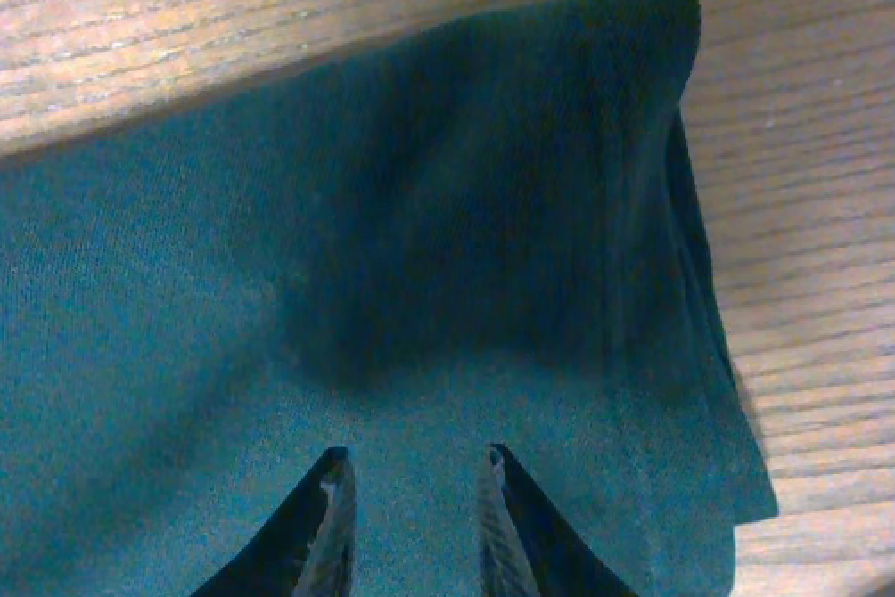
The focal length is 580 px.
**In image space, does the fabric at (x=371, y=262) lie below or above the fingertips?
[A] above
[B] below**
A

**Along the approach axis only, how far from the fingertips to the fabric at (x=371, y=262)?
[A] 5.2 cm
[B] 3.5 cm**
A

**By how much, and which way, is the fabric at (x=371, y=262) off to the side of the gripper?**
Left: 1.0 cm.

